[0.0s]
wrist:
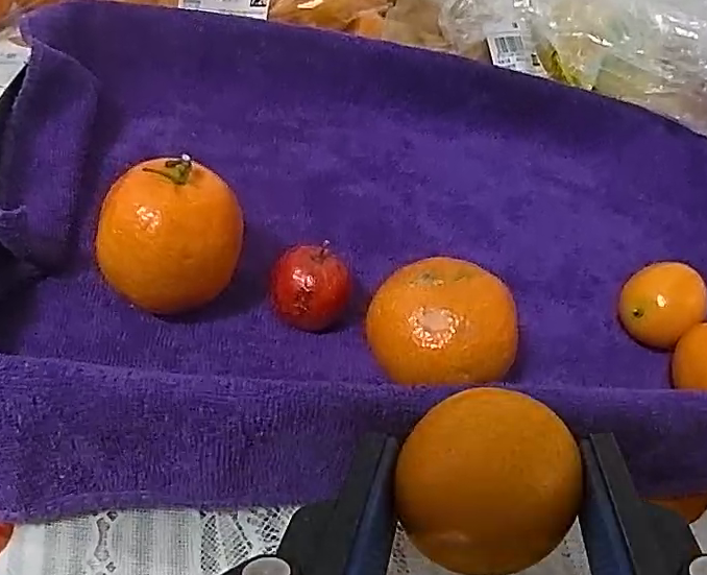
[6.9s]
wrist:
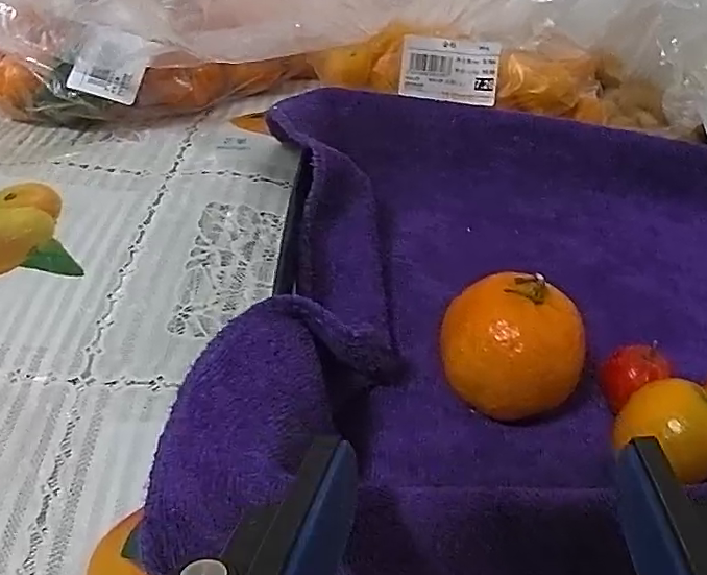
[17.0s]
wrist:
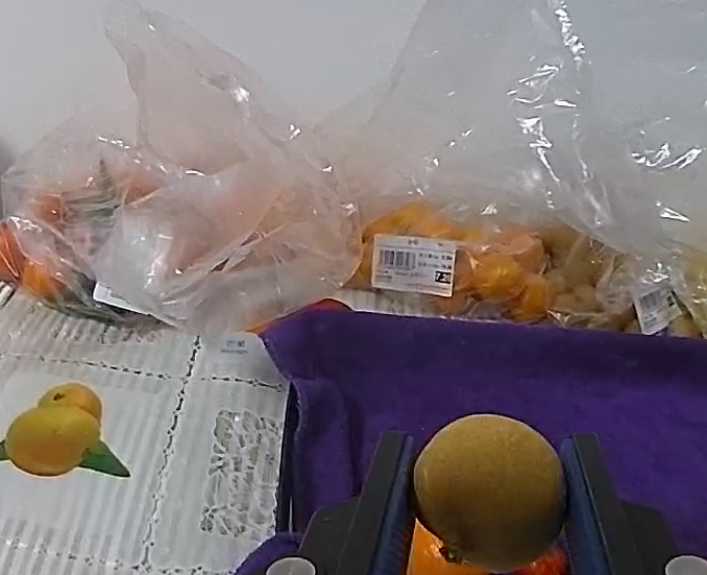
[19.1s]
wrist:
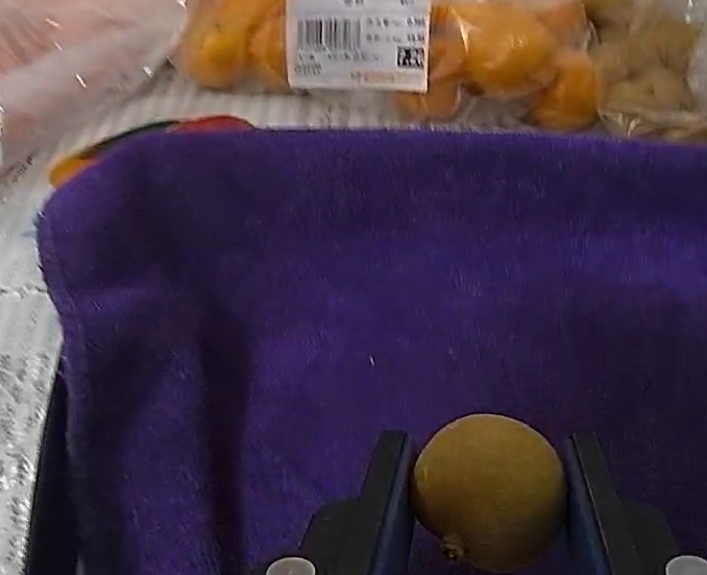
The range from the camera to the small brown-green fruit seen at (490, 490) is 0.098 m.
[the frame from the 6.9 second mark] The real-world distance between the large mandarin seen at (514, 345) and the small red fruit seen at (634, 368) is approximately 0.046 m.
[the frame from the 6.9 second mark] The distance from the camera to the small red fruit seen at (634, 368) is 0.184 m.
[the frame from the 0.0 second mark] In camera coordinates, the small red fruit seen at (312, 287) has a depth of 0.183 m.
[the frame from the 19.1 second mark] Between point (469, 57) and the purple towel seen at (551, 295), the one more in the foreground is the purple towel seen at (551, 295).
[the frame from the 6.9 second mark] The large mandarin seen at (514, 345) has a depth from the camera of 0.170 m.
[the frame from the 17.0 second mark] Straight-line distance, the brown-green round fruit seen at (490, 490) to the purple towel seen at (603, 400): 0.293 m.
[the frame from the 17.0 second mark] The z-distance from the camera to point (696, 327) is 0.386 m.
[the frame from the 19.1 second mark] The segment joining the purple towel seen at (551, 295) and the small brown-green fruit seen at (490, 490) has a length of 0.094 m.
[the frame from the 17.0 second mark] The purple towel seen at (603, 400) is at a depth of 0.361 m.
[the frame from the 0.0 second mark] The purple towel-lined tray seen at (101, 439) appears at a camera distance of 0.128 m.
